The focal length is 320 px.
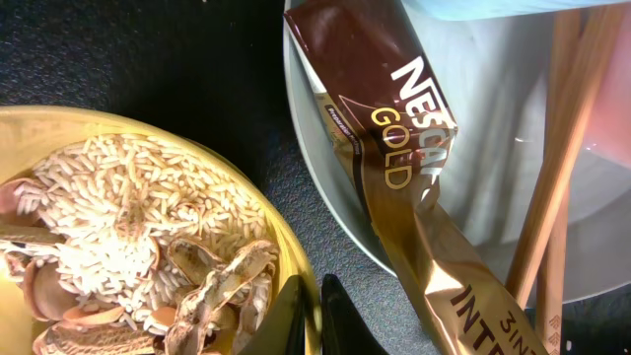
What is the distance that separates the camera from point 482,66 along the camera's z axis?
0.12 metres

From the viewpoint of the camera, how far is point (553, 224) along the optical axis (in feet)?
0.35

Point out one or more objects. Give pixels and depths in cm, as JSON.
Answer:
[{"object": "yellow bowl", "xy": [258, 211], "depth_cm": 11.2}, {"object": "brown-and-gold foil wrapper", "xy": [394, 148], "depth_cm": 10.1}, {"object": "pale plate", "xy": [493, 187], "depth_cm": 13.1}, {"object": "chopsticks", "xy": [552, 198], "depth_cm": 10.4}]

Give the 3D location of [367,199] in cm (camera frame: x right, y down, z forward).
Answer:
(1.7, 0.7, 10.5)

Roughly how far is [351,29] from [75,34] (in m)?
0.09

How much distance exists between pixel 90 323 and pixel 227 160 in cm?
7.9

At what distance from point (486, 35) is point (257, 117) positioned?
0.287 ft

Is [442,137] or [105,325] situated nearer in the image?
[442,137]

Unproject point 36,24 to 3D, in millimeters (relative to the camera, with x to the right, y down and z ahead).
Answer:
(-92, -51, 104)

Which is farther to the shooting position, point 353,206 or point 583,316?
point 583,316

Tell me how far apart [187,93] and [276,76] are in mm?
32

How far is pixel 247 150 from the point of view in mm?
123

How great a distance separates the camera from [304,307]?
0.291 ft

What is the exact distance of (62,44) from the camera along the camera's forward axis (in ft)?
0.35

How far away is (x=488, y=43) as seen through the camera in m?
0.11

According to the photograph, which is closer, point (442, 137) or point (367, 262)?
point (442, 137)

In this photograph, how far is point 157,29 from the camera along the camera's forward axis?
10.8 centimetres

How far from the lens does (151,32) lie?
108mm
